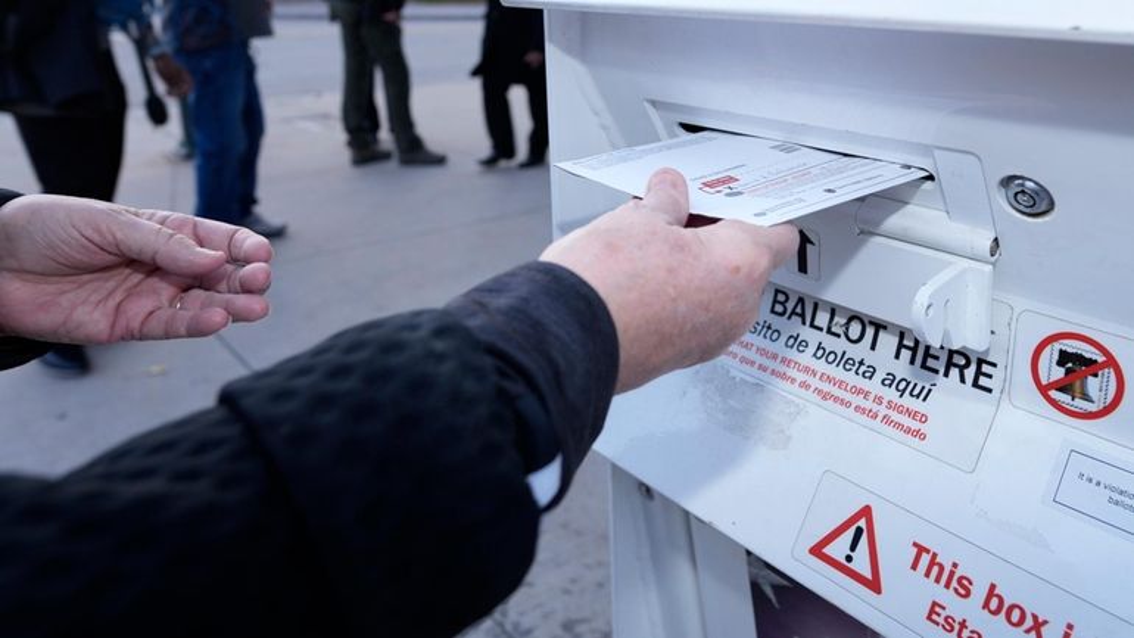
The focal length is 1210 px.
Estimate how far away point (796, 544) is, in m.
0.687
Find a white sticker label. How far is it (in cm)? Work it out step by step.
Location: (875, 374)
Opposite edges: (748, 330), (993, 416)
Apparent span = √((993 − 748)² + (416 − 330)²) = 260 px
True span ≈ 14.7 cm
Distance = focal length × true span / apparent span = 1210 × 14.7 / 260 = 68.4 cm
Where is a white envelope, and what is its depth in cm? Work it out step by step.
Location: (747, 176)
Opposite edges: (558, 164), (927, 176)
Apparent span = √((927 − 558)² + (176 − 164)²) = 369 px
True span ≈ 19.2 cm
Distance = focal length × true span / apparent span = 1210 × 19.2 / 369 = 63.0 cm
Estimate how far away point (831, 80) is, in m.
0.627
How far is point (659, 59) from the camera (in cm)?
70.5
